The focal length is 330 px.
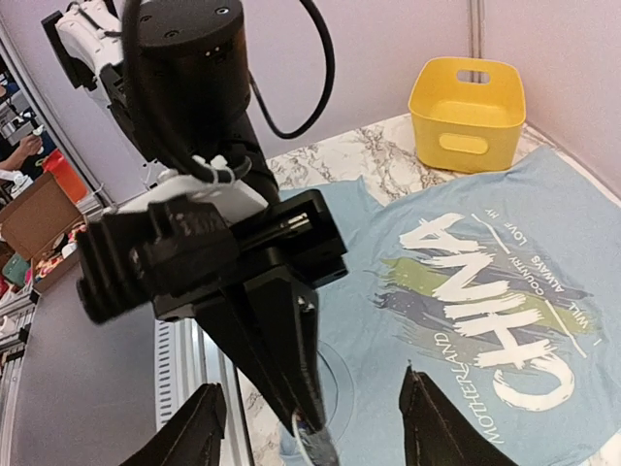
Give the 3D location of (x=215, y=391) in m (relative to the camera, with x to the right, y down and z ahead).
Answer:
(-0.024, 0.045, 0.085)

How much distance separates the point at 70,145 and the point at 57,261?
0.27 metres

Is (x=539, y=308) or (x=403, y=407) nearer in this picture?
(x=403, y=407)

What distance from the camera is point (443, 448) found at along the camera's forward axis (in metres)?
0.06

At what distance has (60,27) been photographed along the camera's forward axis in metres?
0.26

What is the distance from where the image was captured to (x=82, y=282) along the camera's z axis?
7.1 cm

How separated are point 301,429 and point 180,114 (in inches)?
6.27

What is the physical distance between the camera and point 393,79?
74.5 cm

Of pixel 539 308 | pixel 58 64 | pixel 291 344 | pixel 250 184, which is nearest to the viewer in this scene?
pixel 291 344

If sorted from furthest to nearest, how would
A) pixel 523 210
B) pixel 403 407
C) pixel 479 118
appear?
pixel 479 118
pixel 523 210
pixel 403 407

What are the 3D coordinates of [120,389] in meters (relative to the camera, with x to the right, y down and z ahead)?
(-0.277, 0.242, 0.419)

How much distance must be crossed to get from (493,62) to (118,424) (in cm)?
97.1

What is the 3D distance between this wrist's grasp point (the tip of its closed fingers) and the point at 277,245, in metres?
0.08

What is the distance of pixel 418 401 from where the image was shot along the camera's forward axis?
0.08m

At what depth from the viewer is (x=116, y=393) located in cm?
41.6

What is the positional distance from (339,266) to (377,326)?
0.25 meters

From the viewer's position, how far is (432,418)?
69mm

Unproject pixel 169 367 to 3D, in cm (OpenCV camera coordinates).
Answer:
(-19.4, 19.9, 43.3)

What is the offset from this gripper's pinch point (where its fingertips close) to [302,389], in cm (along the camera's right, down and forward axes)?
(-0.1, 1.8, 4.3)

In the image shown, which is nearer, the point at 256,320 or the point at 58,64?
the point at 256,320

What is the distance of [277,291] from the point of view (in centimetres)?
13.8

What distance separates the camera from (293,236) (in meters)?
0.15

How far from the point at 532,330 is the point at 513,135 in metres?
0.30

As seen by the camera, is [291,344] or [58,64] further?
[58,64]

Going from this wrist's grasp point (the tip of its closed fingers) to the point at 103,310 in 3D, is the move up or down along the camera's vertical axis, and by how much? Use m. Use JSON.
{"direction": "up", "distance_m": 0.032}

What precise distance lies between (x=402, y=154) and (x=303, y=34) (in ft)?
1.08

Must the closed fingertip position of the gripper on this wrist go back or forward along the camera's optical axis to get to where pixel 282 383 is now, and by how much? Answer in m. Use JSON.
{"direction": "forward", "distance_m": 0.045}
